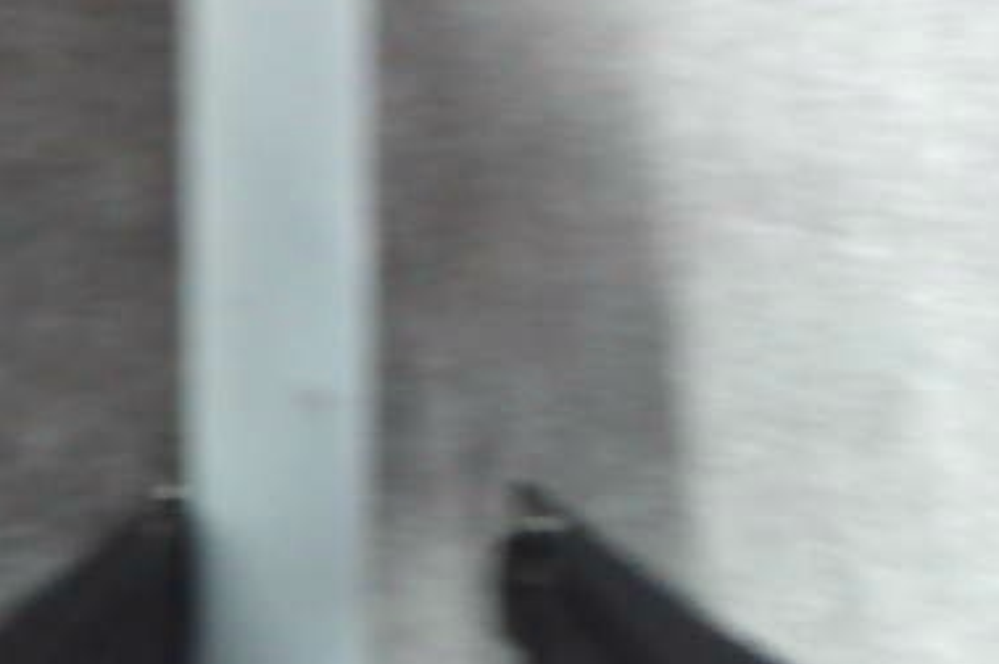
Which direction, up or down in its own view, must the hand go to point right at the handle seen at [272, 180]? Tell me briefly.
Up in the wrist-cam view.

What's the depth to the handle seen at [272, 180], in mm? Roughly is fine. Tell me briefly.
124 mm, roughly.

Give the lateral move that would center the gripper on the handle seen at [272, 180]. Measure in mm. Roughly is fine. Tell me briefly.
My estimate is 9 mm left.

